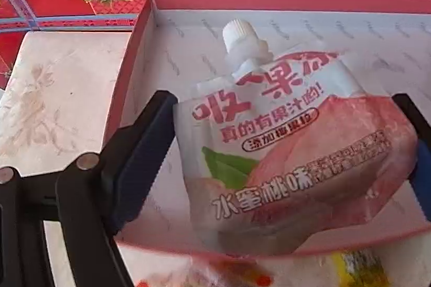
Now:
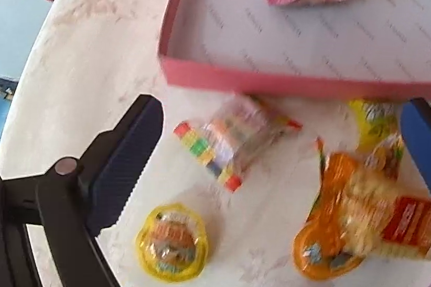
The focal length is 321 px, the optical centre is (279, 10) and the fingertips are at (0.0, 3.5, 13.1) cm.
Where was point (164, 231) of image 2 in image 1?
out of view
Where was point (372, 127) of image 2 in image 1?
[353, 279]
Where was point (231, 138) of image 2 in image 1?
out of view
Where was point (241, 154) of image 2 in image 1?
out of view
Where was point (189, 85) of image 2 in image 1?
[143, 246]
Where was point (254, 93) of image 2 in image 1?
[213, 262]
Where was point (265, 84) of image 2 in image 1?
[224, 258]
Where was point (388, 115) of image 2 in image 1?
[371, 264]
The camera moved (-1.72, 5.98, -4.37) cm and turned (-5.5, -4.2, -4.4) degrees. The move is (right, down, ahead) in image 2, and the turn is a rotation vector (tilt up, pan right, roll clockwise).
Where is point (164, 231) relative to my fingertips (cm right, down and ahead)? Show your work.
Same point in image 1: out of view, so can't triangulate
Depth ≈ 12.3 cm
Right of the camera ≈ -5.7 cm
Down from the camera ≈ 10.9 cm
From the fingertips = (right, down, depth) - fingertips = (-5.7, 10.9, 12.3) - (0.0, 3.5, 13.1) = (-5.7, 7.4, -0.8) cm
Between the fingers? no
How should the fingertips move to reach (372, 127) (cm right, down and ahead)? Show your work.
Same point in image 1: (353, 279)
Lens distortion: too large to triangulate
Depth ≈ 16.9 cm
Right of the camera ≈ 5.3 cm
Down from the camera ≈ 6.6 cm
From the fingertips = (right, down, depth) - fingertips = (5.3, 6.6, 16.9) - (0.0, 3.5, 13.1) = (5.3, 3.1, 3.8) cm
Between the fingers? no
